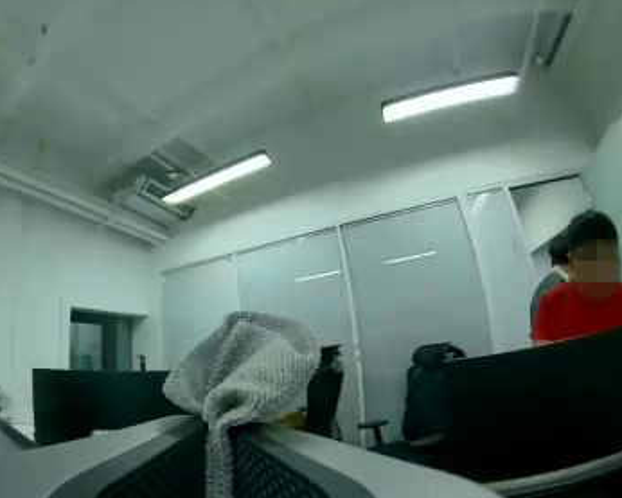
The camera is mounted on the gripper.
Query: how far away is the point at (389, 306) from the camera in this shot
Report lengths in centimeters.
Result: 242.7
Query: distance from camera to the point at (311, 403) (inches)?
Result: 63.1
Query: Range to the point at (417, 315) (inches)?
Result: 92.5
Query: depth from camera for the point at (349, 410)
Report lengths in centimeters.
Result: 221.2
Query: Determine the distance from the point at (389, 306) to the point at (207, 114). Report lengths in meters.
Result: 2.391
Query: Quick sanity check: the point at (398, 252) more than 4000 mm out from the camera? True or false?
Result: false
